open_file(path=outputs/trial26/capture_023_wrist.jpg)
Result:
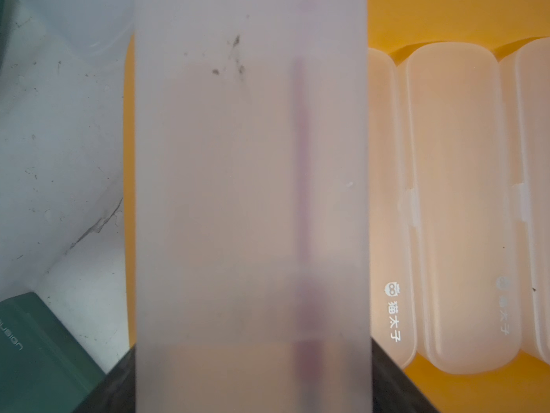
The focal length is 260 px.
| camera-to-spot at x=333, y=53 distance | 76mm |
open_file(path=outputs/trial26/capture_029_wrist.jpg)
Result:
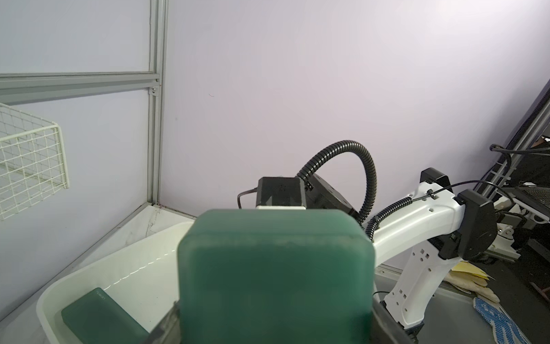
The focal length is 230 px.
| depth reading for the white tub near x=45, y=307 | 405mm |
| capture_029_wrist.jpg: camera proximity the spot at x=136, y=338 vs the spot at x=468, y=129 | The spot at x=136, y=338 |
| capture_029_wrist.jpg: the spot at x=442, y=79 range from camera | 597mm |
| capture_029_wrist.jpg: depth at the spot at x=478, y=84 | 588mm |
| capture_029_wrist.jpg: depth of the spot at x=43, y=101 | 416mm |
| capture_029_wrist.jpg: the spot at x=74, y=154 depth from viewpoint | 508mm |
